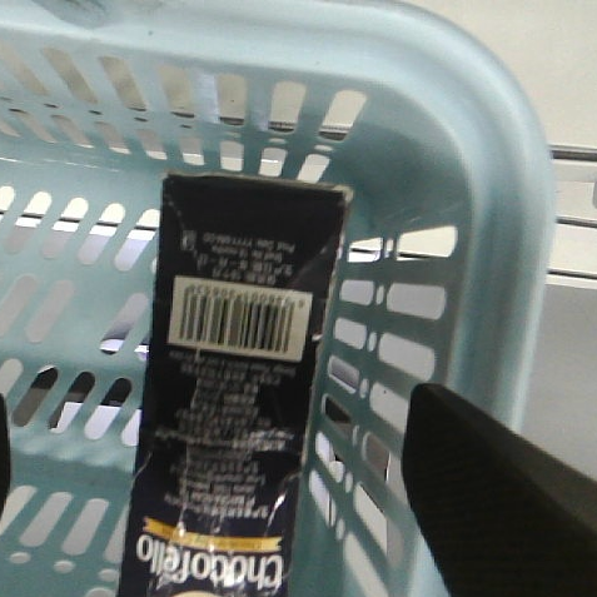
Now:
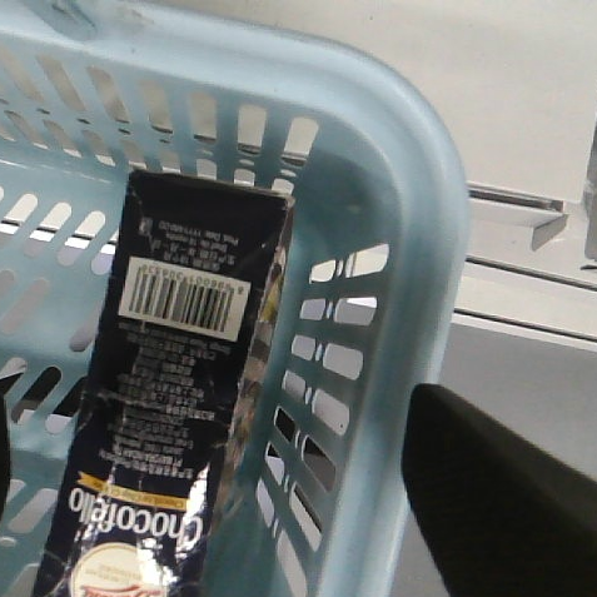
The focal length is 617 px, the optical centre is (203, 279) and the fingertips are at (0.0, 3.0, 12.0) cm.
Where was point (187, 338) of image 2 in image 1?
[247, 363]
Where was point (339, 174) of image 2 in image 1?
[390, 148]
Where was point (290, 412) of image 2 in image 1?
[344, 405]
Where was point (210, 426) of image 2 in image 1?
[281, 456]
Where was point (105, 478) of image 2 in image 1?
[174, 525]
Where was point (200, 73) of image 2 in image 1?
[228, 52]
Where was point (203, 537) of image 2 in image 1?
[284, 576]
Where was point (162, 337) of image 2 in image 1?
[220, 365]
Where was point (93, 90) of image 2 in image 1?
[105, 80]
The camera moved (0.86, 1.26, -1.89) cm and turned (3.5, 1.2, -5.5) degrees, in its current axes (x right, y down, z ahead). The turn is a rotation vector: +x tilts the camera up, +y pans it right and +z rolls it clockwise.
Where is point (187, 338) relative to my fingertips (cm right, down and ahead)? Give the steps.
Same point in image 1: (247, 363)
Lens distortion: small
Without the rotation = (247, 363) rotated by (-3.5, -1.2, 5.5) degrees = (224, 405)
Disparity in y = 405 - 338 = 67 px
Pixels from centre = 405 - 279 = 126 px
Depth = (focal length · move down - pixels from centre · move ahead) / disparity = (617 · 1.26 - 126 · (-1.89)) / 67 = (777.42 - (-238.14)) / 67 = 1015.56 / 67 = 15.2 cm
Right of the camera = (x - centre x) · depth / focal length = (187 - 203) · 15.2 / 617 = -0.4 cm
Down from the camera = (y - centre y) · depth / focal length = (338 - 279) · 15.2 / 617 = 1.5 cm
Offset = (right, down, depth) - fingertips = (-0.4, 1.5, 15.2) - (0.0, 3.0, 12.0) = (-0.4, -1.5, 3.2) cm
Between the fingers? no
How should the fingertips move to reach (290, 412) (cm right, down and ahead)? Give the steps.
Same point in image 1: (344, 405)
Lens distortion: small
Without the rotation = (344, 405) rotated by (-3.5, -1.2, 5.5) degrees = (318, 457)
Disparity in y = 457 - 412 = 45 px
Pixels from centre = 457 - 279 = 178 px
Depth = (focal length · move down - pixels from centre · move ahead) / disparity = (617 · 1.26 - 178 · (-1.89)) / 45 = (777.42 - (-336.42)) / 45 = 1113.84 / 45 = 24.8 cm
Right of the camera = (x - centre x) · depth / focal length = (290 - 203) · 24.8 / 617 = 3.5 cm
Down from the camera = (y - centre y) · depth / focal length = (412 - 279) · 24.8 / 617 = 5.3 cm
Offset = (right, down, depth) - fingertips = (3.5, 5.3, 24.8) - (0.0, 3.0, 12.0) = (3.5, 2.3, 12.8) cm
Between the fingers? no
